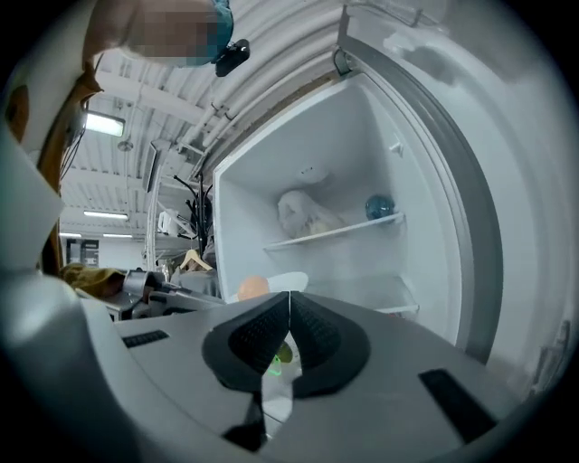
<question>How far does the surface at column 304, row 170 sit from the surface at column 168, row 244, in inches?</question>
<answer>Just about 59.6 in.</answer>
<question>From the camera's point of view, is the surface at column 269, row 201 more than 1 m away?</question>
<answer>No.</answer>
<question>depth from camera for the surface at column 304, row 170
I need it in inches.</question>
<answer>It's 16.0 in away.</answer>
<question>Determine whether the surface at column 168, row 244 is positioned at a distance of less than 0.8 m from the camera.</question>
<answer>No.</answer>
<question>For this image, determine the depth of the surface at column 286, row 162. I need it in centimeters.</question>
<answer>36.4 cm from the camera.</answer>
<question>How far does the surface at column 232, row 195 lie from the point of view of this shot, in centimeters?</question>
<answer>About 40.2 cm.</answer>
